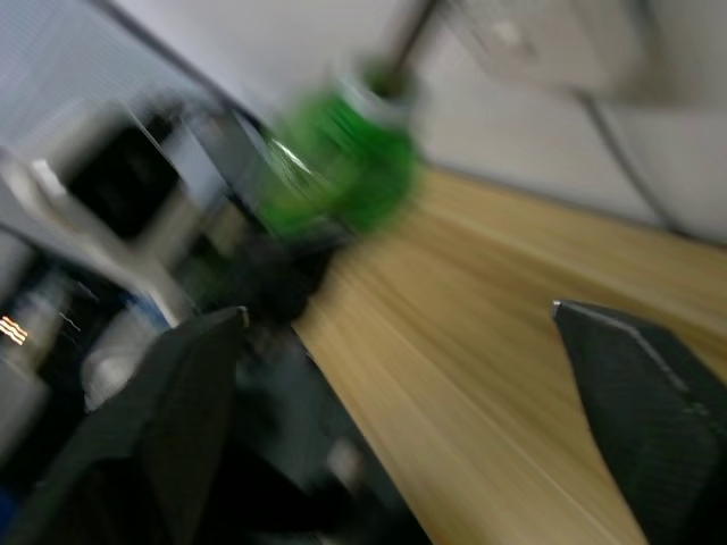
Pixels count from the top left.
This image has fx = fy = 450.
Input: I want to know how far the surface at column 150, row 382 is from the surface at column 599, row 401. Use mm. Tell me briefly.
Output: Looks like 80 millimetres.
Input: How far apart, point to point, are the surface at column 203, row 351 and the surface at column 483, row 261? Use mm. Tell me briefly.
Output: Somewhere around 385 millimetres.
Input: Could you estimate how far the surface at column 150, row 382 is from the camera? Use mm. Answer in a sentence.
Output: The depth is 69 millimetres.
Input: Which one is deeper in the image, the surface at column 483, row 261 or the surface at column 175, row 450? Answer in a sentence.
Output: The surface at column 483, row 261 is more distant.
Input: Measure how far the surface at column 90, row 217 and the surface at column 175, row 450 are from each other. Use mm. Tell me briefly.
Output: Roughly 133 millimetres in a straight line.
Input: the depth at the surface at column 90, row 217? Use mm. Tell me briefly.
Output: Looks like 165 millimetres.
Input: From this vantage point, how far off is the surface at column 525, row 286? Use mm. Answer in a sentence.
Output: I'd say 386 millimetres.
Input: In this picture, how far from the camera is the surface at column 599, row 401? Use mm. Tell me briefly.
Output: 84 millimetres.
